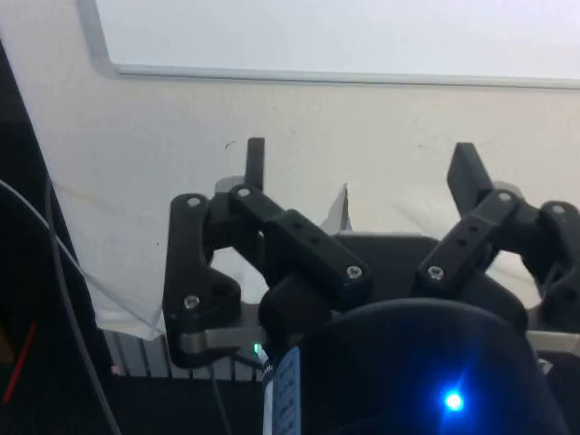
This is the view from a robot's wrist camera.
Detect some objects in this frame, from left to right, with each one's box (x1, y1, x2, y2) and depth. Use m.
- red stick: [2, 322, 36, 405]; 1.060 m
- whiteboard: [94, 0, 580, 87]; 0.541 m

